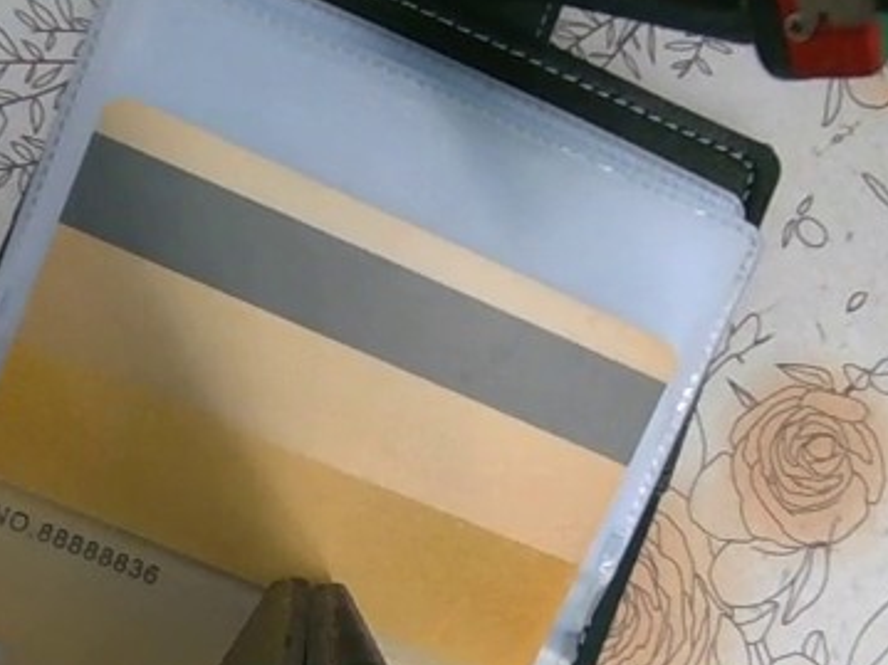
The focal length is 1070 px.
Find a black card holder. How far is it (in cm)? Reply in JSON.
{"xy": [478, 40], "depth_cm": 15.8}
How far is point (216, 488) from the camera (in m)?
0.15
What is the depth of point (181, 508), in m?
0.15
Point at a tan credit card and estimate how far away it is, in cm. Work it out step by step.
Location: (303, 394)
Edge pixels: (37, 277), (598, 524)
Apparent size = √((598 - 37)² + (524 - 277)²) = 613 px
True size ≈ 8.7 cm
Depth = focal length × true size / apparent size = 1070 × 8.7 / 613 = 15.2 cm
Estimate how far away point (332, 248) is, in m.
0.15
